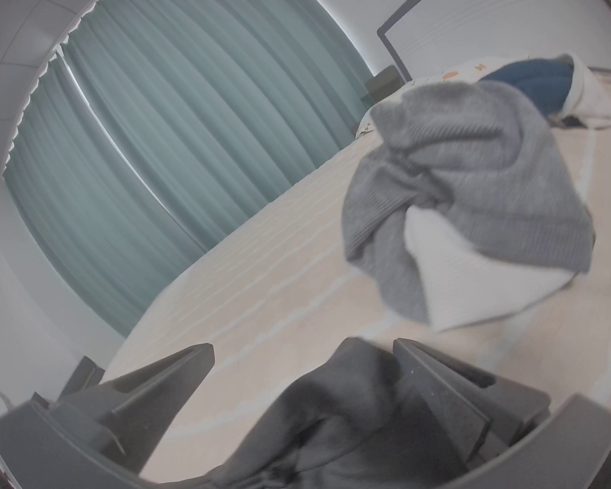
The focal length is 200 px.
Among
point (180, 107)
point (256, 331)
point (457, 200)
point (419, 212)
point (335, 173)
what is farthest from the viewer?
point (180, 107)

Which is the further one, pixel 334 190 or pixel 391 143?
pixel 334 190

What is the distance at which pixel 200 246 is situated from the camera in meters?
1.383

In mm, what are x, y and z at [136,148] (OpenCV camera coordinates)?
(-1161, -665, 1004)

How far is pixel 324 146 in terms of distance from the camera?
1263 millimetres

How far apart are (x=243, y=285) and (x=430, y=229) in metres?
0.340

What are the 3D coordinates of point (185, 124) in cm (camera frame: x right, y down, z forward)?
(-77.1, -77.9, 102.4)

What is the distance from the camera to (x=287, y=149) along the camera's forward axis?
1.222m

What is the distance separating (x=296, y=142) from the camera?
1.217m

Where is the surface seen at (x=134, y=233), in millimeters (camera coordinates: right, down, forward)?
(-1347, -87, 1245)

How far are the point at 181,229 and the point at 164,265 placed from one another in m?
0.388

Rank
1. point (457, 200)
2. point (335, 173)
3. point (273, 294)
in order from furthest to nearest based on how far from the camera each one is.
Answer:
point (335, 173), point (273, 294), point (457, 200)

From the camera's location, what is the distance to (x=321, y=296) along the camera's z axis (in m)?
0.224

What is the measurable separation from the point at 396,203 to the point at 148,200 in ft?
5.282

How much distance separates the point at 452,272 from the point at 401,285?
4.1 cm

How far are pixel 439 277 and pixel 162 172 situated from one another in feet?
5.088

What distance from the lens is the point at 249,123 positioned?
1108 millimetres

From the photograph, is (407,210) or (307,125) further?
(307,125)

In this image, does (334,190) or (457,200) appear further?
(334,190)

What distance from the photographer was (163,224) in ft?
4.143

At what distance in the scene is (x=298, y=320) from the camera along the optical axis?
214 millimetres

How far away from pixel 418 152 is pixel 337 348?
17.4 centimetres

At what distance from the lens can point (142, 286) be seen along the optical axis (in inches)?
56.67
